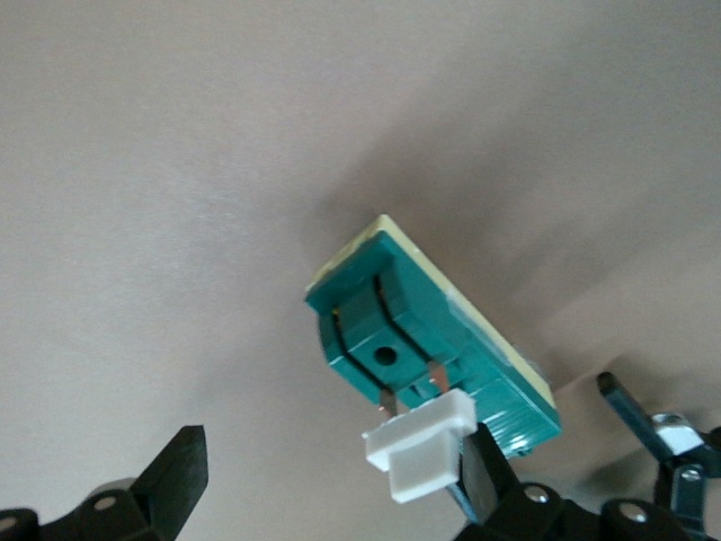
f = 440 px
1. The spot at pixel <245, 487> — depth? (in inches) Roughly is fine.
10 inches.
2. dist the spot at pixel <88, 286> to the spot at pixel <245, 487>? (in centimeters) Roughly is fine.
15 centimeters.
